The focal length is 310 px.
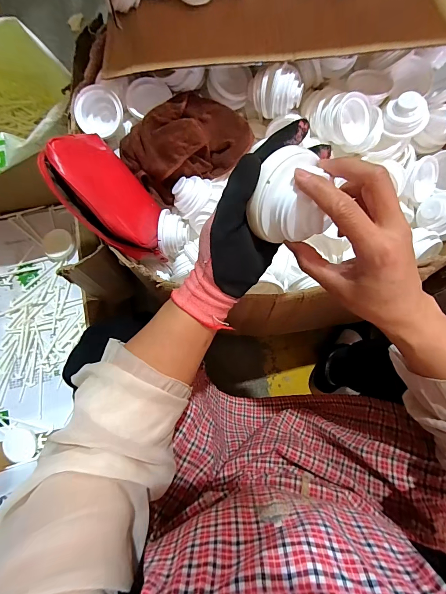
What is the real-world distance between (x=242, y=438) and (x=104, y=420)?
28.5 cm

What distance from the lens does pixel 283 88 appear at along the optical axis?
458 mm

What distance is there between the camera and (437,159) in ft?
1.710

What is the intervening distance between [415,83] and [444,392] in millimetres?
521

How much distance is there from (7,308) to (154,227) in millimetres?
579

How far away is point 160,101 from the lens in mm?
502

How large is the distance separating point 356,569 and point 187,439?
0.780ft

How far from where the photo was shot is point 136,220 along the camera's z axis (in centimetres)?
43.4

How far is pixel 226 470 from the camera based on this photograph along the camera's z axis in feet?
1.324

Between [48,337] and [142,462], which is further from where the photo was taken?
[48,337]

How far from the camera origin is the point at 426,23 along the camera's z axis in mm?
439

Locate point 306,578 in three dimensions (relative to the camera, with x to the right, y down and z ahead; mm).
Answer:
(54, 181, 198)

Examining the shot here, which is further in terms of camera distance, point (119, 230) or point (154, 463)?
point (119, 230)

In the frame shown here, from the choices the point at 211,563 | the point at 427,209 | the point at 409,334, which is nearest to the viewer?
the point at 211,563

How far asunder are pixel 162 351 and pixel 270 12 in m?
0.557

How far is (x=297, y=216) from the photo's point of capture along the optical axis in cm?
24.6

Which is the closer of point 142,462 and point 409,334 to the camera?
point 409,334

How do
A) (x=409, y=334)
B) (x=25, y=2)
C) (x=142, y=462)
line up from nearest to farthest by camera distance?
(x=409, y=334) → (x=142, y=462) → (x=25, y=2)

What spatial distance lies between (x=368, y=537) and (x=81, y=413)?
0.266m

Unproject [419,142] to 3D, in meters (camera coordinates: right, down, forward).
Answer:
(0.338, -0.266, 0.531)

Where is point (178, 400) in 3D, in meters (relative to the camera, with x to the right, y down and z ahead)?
(-0.045, 0.106, 0.315)

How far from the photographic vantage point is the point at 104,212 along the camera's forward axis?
396 mm

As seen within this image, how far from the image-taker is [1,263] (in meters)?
0.810
